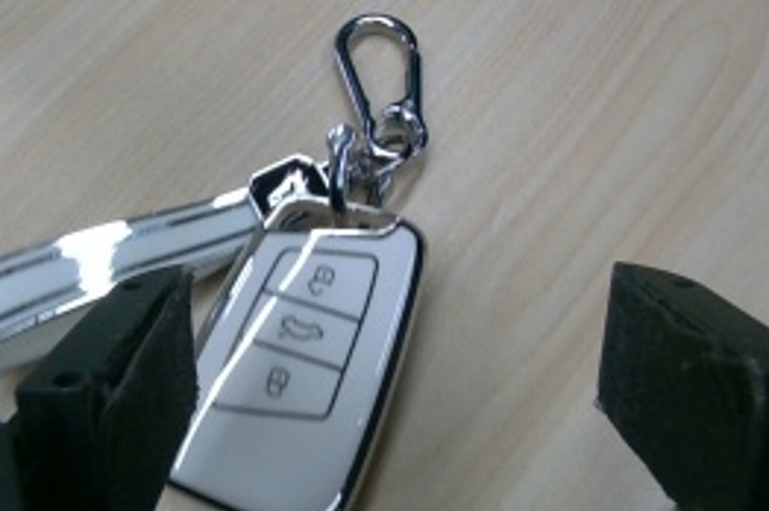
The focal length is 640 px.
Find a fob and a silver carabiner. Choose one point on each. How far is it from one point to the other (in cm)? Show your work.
Fob: pixel (309, 324), depth ≈ 12.5 cm
Silver carabiner: pixel (394, 139), depth ≈ 15.6 cm
Difference in the image plane ≈ 4.6 cm
Depth difference = 15.6 − 12.5 = 3.1 cm
Straight-line distance = √(difference in the image plane² + depth difference²) = √(4.6² + 3.1²) = 5.5 cm
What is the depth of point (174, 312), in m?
0.090
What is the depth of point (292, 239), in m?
0.131
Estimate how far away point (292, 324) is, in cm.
12.6
